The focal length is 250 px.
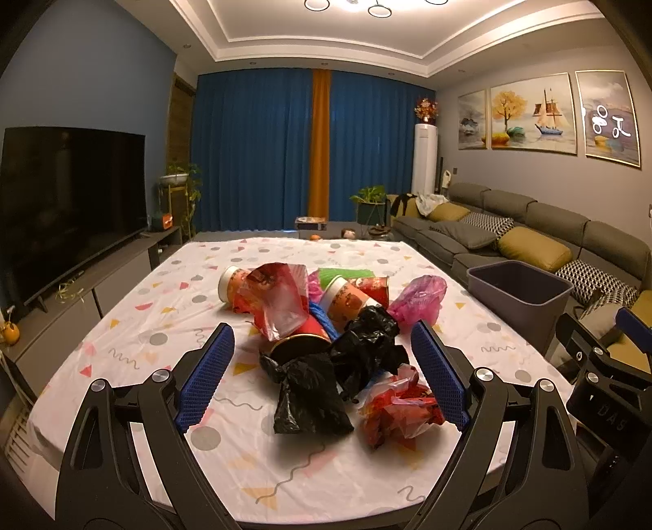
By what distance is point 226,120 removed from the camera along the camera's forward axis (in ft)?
9.476

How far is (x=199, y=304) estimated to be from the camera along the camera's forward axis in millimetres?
424

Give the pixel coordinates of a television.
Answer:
(69, 204)

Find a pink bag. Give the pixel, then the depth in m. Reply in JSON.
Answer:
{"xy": [418, 300], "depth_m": 0.359}

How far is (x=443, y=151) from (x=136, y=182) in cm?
382.9

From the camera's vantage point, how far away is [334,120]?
3088 mm

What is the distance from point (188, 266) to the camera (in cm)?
58.5

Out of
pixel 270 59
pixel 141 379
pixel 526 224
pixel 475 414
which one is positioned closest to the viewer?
pixel 475 414

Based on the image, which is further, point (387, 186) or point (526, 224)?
point (387, 186)

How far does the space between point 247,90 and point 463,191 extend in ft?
10.366

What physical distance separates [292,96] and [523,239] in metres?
3.234

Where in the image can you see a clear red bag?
[277,300]

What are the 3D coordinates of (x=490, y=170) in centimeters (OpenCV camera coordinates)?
(193.5, -103.1, 226.3)

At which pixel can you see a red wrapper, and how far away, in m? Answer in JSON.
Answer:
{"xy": [397, 410], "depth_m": 0.190}

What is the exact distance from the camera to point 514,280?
21.46 inches

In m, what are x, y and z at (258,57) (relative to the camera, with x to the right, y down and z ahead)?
(-0.822, -2.587, 2.317)

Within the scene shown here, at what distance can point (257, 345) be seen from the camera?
33.8cm

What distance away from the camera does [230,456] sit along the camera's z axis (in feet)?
0.564

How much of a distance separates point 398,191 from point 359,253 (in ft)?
10.267

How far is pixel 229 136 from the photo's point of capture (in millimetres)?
2972

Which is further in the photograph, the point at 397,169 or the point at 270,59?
the point at 397,169

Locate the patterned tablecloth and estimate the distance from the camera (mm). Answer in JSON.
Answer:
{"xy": [253, 461], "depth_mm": 171}
